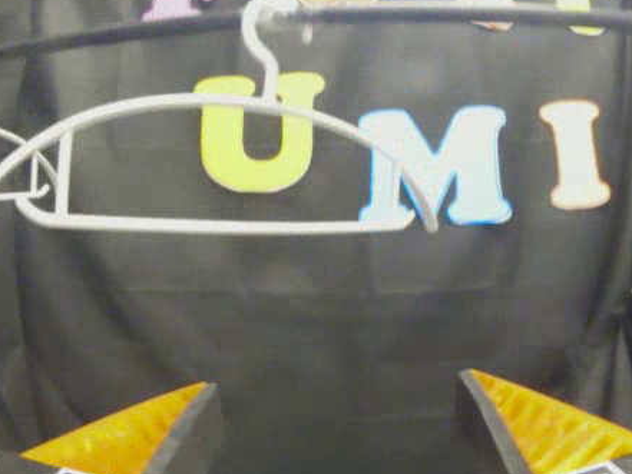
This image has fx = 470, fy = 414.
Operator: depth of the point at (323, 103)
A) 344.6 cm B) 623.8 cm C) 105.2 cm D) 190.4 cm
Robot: C) 105.2 cm
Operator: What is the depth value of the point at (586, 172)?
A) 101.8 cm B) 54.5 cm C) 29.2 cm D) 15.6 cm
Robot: A) 101.8 cm
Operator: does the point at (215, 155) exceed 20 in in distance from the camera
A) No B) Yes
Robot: B) Yes
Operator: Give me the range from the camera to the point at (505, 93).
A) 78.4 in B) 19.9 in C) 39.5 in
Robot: C) 39.5 in
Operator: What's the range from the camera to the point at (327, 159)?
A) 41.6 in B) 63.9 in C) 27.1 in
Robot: A) 41.6 in
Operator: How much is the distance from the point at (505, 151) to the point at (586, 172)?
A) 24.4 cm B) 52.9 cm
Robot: A) 24.4 cm
